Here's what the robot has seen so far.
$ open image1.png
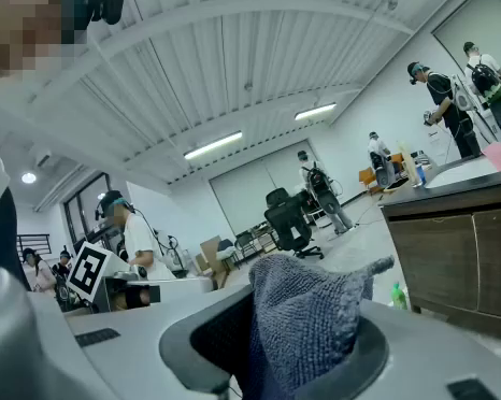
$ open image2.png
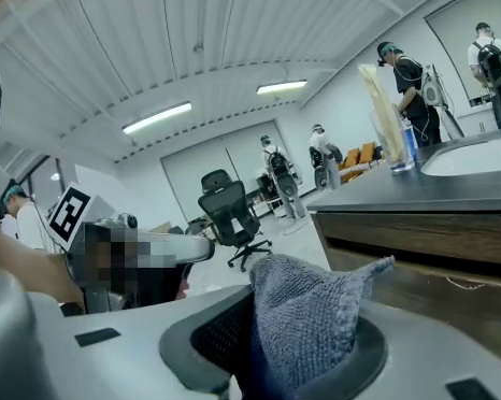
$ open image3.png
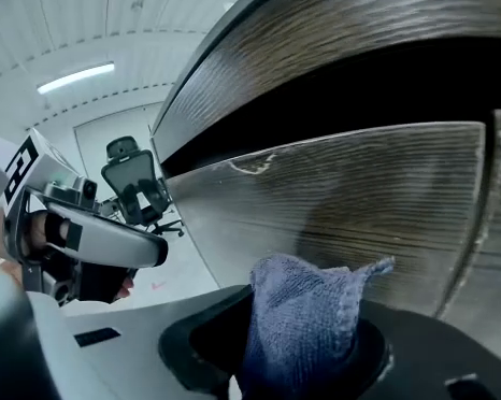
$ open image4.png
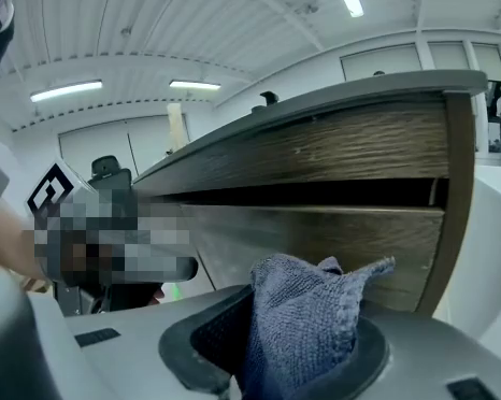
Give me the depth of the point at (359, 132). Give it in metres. 0.09 meters.
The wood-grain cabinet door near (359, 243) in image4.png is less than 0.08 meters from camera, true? No.
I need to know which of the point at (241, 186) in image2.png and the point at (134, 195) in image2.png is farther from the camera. The point at (134, 195) in image2.png.
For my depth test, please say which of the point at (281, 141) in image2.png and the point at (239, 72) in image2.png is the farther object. The point at (281, 141) in image2.png.
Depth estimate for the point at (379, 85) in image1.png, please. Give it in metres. 2.68 meters.
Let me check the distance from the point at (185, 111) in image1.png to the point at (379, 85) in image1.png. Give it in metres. 4.24 meters.
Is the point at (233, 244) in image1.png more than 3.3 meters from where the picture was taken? Yes.
